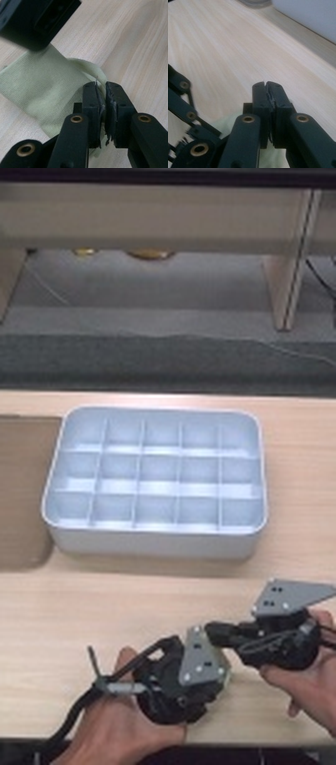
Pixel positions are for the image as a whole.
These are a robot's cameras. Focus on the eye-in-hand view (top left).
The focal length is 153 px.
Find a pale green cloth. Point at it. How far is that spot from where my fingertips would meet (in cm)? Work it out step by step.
Where the fingertips would meet: at (102, 94), depth ≈ 11.4 cm
Pale green cloth: at (38, 84), depth ≈ 9.4 cm
Forward = object depth - fingertip depth = 9.4 - 11.4 = -2.0 cm
Right of the fingertips ≈ -4.1 cm
Down from the fingertips ≈ -0.7 cm
Straight-line distance = √(forward² + right² + down²) = √((-2.0)² + (-4.1)² + (-0.7)²) = 4.6 cm
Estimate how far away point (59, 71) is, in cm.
9.8
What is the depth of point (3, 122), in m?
0.123
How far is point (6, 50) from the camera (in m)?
0.153
